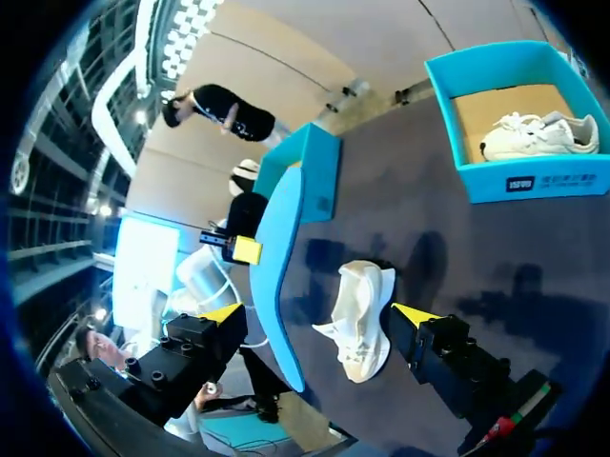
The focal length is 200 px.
The surface at (262,269) is how far from the camera? Reply in plain English.

Close to 0.19 m.

in the picture how much farther away the surface at (158,185) is than the surface at (415,82)
Reply in plain English.

0.33 m.

closer one? the surface at (194,115) / the surface at (350,288)
Reply in plain English.

The surface at (350,288) sits closer.

What is the depth value of the surface at (330,88)? Reply in plain English.

Around 1.89 m.

Give the depth of the surface at (355,121) relative to the camera. Reply in plain English.

It's 1.83 m away.

